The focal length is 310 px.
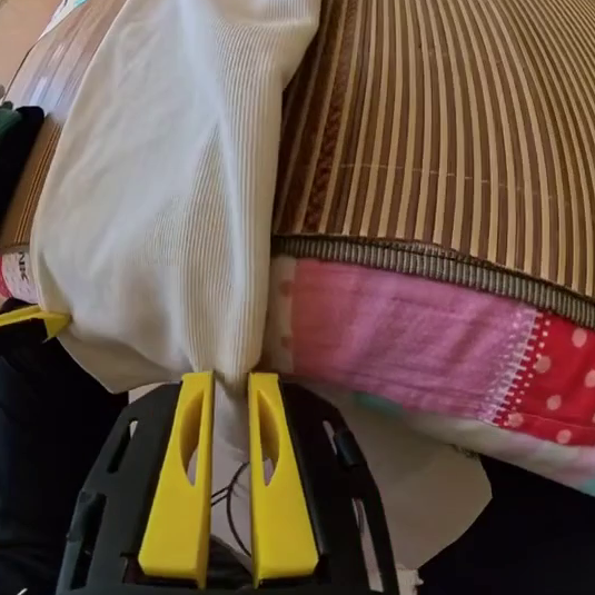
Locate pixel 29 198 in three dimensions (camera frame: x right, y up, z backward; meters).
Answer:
(-0.397, 0.188, -0.368)

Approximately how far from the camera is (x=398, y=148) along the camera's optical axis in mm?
173

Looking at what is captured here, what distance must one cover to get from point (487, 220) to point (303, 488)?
15.1 centimetres

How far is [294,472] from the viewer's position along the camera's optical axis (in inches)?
2.85

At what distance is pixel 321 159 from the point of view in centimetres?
19.0

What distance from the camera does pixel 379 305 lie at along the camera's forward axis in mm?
165

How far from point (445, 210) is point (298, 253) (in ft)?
0.27

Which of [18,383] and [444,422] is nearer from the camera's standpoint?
[444,422]

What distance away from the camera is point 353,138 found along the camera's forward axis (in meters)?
0.19

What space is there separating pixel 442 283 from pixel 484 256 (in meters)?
0.03

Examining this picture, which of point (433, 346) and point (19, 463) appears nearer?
point (433, 346)

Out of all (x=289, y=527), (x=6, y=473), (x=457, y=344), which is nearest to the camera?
(x=289, y=527)

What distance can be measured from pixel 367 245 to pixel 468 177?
6.9 centimetres

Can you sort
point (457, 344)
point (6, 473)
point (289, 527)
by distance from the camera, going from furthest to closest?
point (6, 473), point (457, 344), point (289, 527)

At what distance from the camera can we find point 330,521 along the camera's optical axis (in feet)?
0.20

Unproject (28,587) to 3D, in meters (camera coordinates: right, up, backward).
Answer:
(-0.263, -0.279, -0.134)

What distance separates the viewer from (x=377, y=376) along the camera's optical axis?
0.577 ft

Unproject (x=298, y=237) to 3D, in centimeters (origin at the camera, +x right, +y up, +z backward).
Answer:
(0.1, 3.4, -18.2)

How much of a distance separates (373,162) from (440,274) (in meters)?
0.07

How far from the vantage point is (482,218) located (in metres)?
0.15

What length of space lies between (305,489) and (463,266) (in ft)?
0.42

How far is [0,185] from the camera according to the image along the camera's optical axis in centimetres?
40.2

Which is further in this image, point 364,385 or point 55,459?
point 55,459
